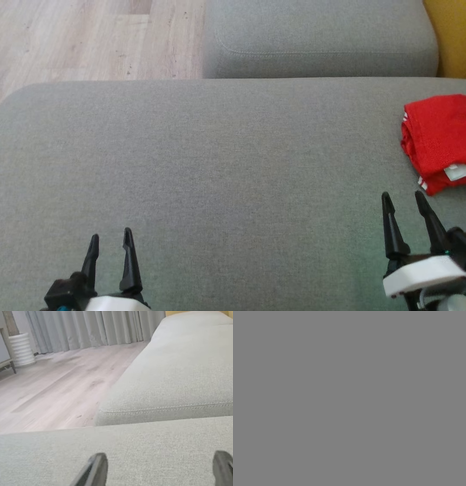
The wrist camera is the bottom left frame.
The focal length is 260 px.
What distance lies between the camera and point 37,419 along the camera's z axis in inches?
65.69

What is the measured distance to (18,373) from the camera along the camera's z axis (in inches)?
126.10

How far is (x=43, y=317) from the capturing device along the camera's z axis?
4.067 metres

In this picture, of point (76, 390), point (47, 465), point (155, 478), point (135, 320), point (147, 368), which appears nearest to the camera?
point (155, 478)

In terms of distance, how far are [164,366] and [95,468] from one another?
0.727m

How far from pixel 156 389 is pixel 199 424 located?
264 mm

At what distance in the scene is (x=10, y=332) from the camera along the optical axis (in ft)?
11.320

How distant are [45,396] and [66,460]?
1.781m

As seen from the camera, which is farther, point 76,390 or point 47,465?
point 76,390

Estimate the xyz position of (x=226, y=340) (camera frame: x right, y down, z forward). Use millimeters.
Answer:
(421, -223, 1001)

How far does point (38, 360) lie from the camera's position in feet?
12.314

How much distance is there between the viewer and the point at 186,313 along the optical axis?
7.830 feet

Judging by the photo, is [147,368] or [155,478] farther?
[147,368]

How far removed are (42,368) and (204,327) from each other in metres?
2.222

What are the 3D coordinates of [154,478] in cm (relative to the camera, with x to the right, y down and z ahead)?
(4.2, 8.9, 28.6)

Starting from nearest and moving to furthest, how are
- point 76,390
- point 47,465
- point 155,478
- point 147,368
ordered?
1. point 155,478
2. point 47,465
3. point 147,368
4. point 76,390

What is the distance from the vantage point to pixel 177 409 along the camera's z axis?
23.35 inches

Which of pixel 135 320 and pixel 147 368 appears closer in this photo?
pixel 147 368

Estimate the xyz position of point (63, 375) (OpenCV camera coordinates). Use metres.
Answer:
(-0.489, -0.201, 2.641)

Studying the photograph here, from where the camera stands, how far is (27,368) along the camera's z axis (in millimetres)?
3358

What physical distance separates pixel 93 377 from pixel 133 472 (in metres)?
2.113

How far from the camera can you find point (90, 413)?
158.2 cm

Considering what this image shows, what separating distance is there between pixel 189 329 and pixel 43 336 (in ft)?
10.338
